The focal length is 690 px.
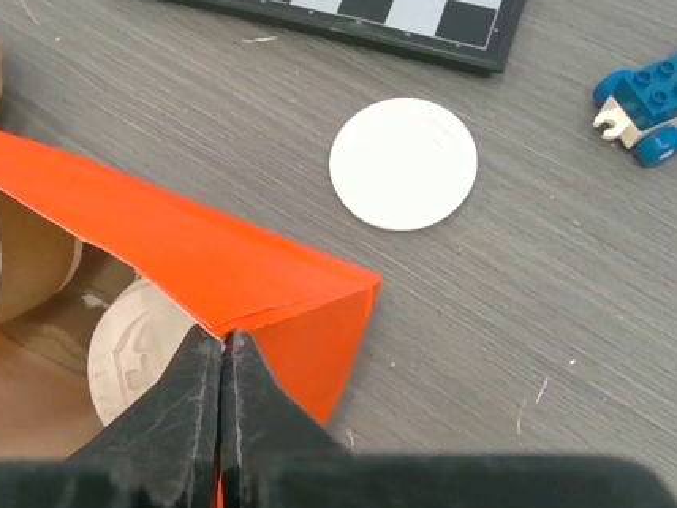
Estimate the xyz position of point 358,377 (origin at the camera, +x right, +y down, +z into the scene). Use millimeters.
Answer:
(10, 74, 415)

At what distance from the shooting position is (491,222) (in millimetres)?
457

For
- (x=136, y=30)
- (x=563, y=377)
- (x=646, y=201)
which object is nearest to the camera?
(x=563, y=377)

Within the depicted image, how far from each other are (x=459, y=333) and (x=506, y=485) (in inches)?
15.70

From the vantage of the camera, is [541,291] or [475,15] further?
[475,15]

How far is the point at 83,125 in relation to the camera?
1.578ft

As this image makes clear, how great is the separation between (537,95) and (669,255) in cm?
13.5

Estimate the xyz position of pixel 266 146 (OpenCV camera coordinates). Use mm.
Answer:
(-51, -75, 477)

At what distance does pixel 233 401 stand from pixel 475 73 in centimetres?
43.5

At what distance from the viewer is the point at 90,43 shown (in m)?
0.510

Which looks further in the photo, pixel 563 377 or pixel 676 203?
pixel 676 203

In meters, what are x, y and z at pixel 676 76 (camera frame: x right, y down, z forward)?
(0.201, -0.107, 0.447)

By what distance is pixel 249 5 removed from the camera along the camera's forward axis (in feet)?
1.630

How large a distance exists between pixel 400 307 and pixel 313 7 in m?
0.228

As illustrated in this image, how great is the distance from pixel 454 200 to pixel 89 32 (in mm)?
307

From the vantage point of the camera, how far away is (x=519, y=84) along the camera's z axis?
0.498 m

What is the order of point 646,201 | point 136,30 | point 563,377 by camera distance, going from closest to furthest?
1. point 563,377
2. point 646,201
3. point 136,30

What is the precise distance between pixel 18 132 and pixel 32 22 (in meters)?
0.103

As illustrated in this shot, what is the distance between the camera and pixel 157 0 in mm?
525

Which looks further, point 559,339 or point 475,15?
point 475,15

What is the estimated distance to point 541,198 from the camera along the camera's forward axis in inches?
18.26

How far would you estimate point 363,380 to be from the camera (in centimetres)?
41.4

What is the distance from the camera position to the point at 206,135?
0.479m
